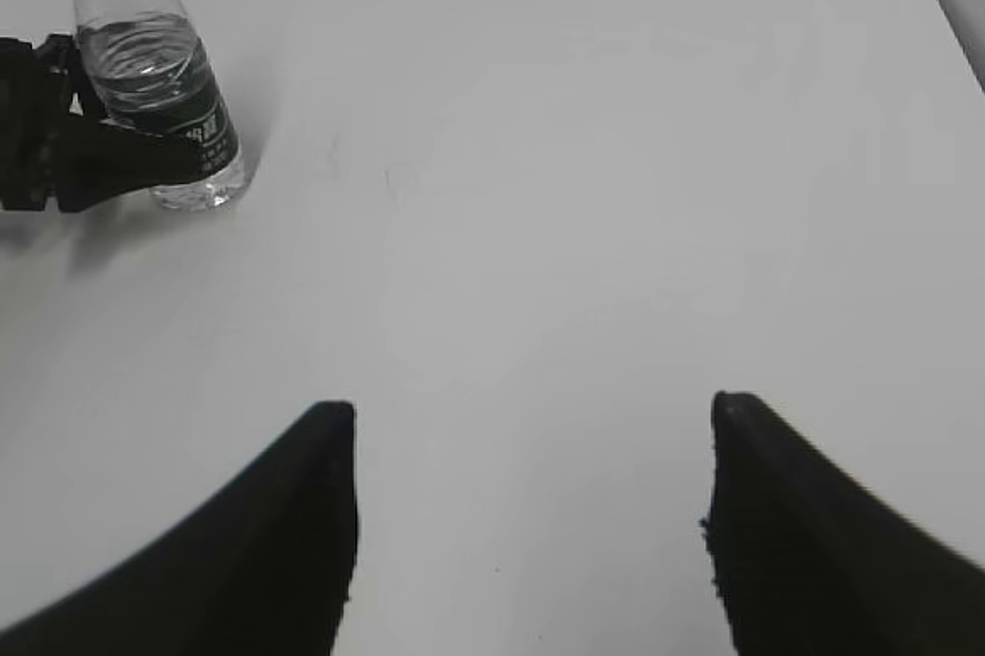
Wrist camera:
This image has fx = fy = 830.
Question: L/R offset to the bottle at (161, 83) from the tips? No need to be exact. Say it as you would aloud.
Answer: left by seven inches

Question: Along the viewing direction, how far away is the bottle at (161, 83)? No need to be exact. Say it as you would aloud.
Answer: sixteen inches

